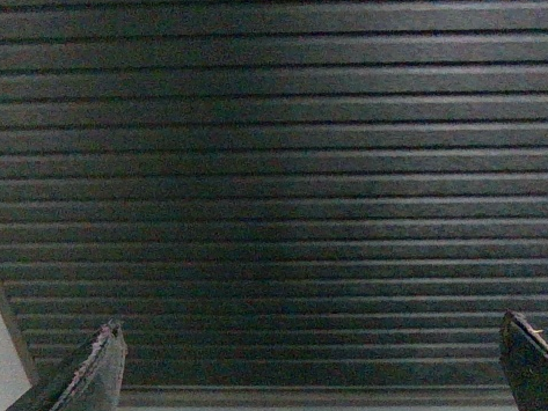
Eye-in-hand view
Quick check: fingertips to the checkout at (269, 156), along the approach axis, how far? 11 in in the pointing direction.
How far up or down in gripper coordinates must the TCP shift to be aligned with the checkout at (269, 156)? You'd move 3 in down.
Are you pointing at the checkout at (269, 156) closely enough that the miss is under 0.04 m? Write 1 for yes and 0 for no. 0
